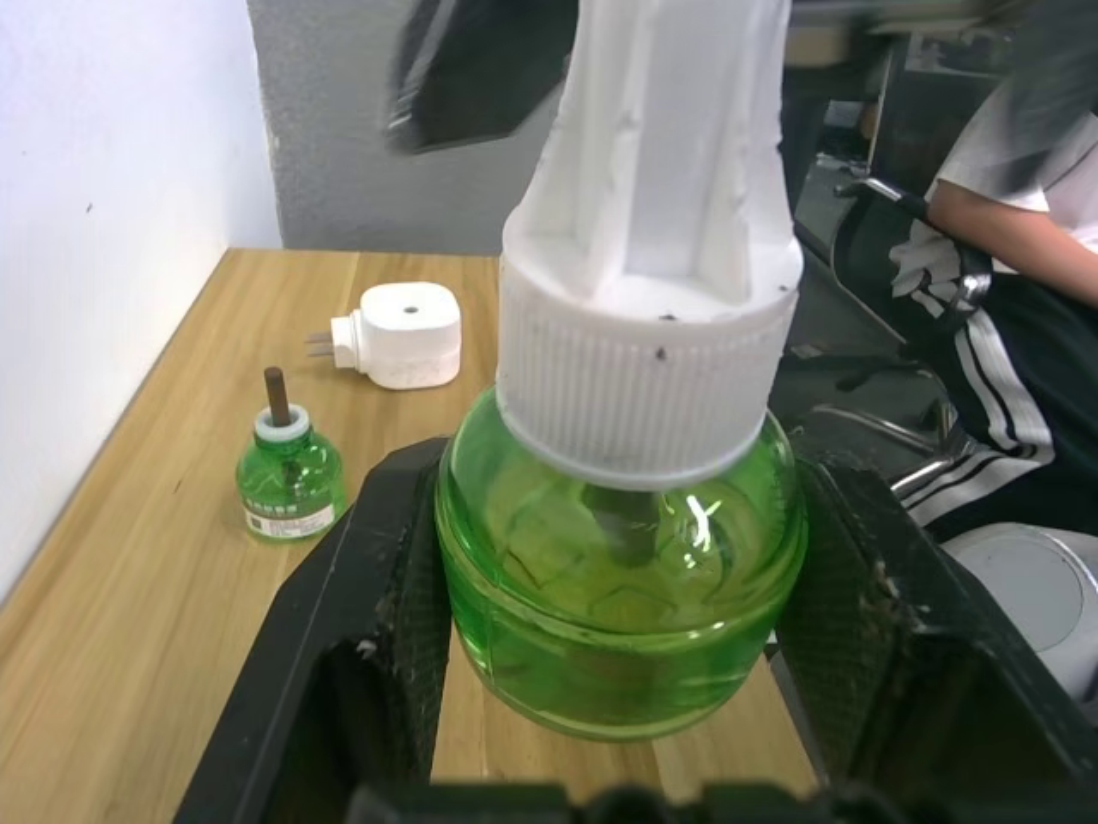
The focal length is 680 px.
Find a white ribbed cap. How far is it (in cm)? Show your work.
Location: (649, 368)
Edge pixels: (503, 236), (798, 248)
Span in the image = sqrt((798 - 503)**2 + (248 - 236)**2) = 295 px
Actual span ~ 2.6 cm
Distance = focal length * actual span / span in the image = 680 * 2.6 / 295 = 6.0 cm
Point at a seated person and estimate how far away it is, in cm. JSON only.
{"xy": [1006, 256], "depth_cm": 86.4}
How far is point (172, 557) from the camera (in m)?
0.289
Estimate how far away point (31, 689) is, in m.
0.240
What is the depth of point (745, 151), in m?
0.054
